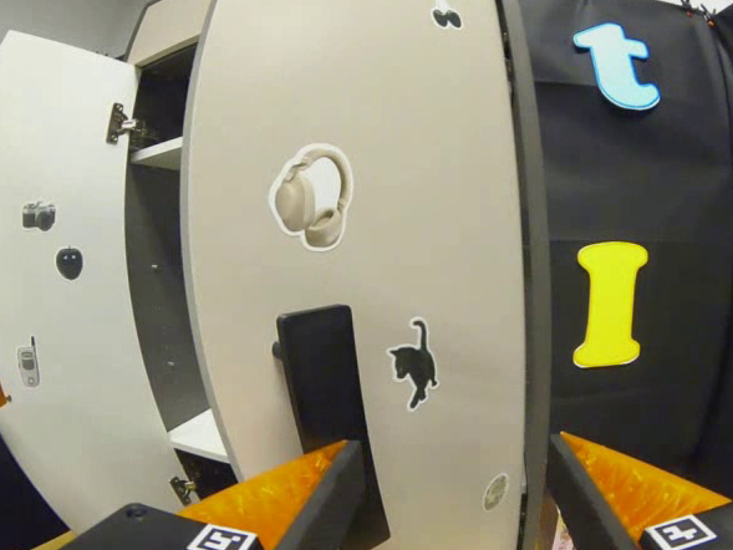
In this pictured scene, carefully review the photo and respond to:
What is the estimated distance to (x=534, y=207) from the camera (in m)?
0.303

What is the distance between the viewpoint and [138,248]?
0.494 meters

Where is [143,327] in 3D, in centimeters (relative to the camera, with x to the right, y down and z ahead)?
(-31.5, 8.3, 49.3)

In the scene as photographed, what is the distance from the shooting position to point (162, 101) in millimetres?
502

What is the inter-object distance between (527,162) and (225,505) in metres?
0.325

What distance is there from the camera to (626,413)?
800 millimetres

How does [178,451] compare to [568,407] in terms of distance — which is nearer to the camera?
[178,451]

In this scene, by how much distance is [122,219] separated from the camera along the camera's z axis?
0.451 m

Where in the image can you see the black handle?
[329,405]

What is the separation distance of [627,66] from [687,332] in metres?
0.787

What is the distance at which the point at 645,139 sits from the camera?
72.8cm

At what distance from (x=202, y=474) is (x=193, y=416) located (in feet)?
0.360

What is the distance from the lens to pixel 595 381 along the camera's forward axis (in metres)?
0.812

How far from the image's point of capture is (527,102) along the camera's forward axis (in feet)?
0.966

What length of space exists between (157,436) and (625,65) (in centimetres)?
126.7

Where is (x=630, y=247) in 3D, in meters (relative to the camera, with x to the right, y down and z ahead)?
(0.596, -0.071, 0.764)

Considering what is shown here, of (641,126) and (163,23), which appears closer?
(163,23)

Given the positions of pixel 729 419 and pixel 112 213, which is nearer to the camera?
pixel 112 213
